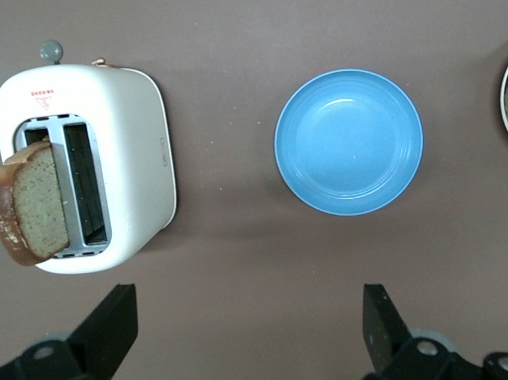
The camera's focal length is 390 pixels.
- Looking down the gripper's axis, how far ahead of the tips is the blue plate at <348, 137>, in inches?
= 14.8
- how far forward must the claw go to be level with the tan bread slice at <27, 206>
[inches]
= 7.0
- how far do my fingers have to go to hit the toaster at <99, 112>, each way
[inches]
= 6.6 to the left, 3.0 up, 9.0 forward
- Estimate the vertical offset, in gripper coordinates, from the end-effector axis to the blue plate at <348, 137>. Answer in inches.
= 1.7 up
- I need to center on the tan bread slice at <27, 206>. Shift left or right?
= left
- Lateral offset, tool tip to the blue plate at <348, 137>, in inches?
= 4.3 to the right
